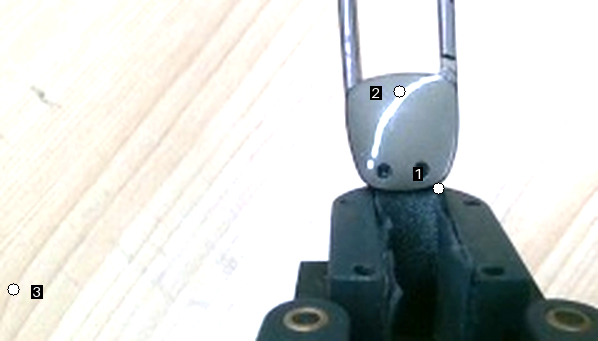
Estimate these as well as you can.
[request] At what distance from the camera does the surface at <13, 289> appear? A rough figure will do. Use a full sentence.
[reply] The photo places the surface at <13, 289> at a depth of 196 mm.
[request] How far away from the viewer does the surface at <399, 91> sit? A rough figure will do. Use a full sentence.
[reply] From where the picture was taken, the surface at <399, 91> is about 110 mm away.
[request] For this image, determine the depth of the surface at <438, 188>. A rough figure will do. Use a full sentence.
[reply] Along the camera's viewing axis, the surface at <438, 188> is 117 mm out.
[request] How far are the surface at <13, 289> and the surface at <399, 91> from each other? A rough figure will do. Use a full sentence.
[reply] The surface at <13, 289> and the surface at <399, 91> are 158 mm apart.
